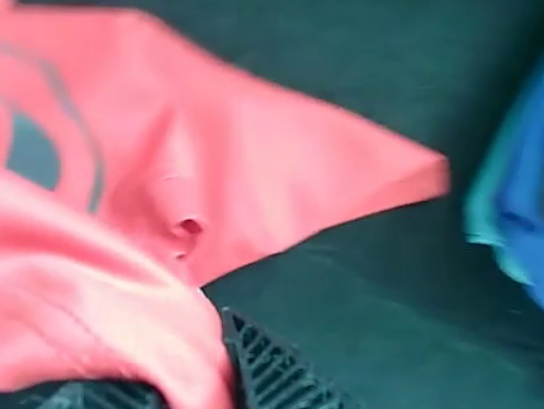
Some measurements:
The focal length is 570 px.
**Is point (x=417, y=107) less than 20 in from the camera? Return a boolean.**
True

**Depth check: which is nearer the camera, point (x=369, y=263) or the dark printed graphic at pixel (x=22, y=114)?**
The dark printed graphic at pixel (x=22, y=114).

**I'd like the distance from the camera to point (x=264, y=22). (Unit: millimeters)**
Approx. 252 mm.

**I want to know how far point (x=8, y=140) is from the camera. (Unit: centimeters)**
Approx. 22.1 cm.

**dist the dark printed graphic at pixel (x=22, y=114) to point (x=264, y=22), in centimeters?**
Approx. 10.7 cm.

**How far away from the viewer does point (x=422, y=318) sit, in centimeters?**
Approx. 26.5 cm.

